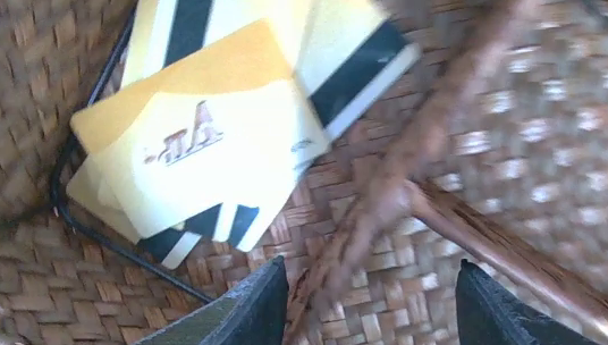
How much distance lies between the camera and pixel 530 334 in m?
0.083

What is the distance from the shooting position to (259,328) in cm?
10.6

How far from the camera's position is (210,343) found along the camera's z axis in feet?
0.277

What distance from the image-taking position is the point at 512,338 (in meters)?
0.083

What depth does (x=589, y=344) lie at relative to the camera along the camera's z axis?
7.9cm

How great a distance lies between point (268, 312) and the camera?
11.6cm

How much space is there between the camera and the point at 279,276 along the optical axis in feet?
0.431
